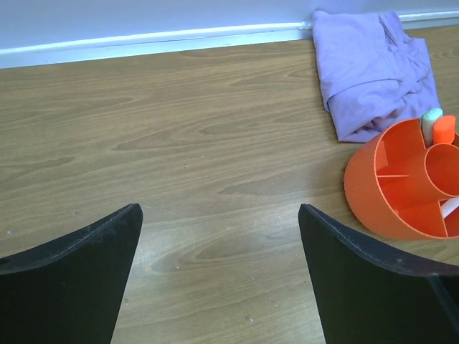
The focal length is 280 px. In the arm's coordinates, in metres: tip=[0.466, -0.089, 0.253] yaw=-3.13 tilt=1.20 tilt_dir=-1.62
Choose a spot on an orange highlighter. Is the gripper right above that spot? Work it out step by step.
Orange highlighter: at (445, 125)
Going straight down, the gripper lands at: (202, 245)
Error right in the image ≈ 0.267 m
Error up in the image ≈ 0.124 m
Image right, in the arm's axes = (cos(yaw), sin(yaw)) = (cos(-3.13), sin(-3.13)) = (-1.000, -0.012)
Image up, in the arm's axes = (-sin(yaw), cos(yaw)) = (0.012, -1.000)
Move = error right × image right + error up × image up = 0.267 × (-1.000, -0.012) + 0.124 × (0.012, -1.000) = (-0.266, -0.127) m
Target = tip + move = (0.466, -0.089) + (-0.266, -0.127) = (0.200, -0.216) m
Distance to move = √((-0.266)² + (-0.127)²) = 0.295 m
Lined up (within 0.02 m)? 0.295 ≥ 0.02, so no
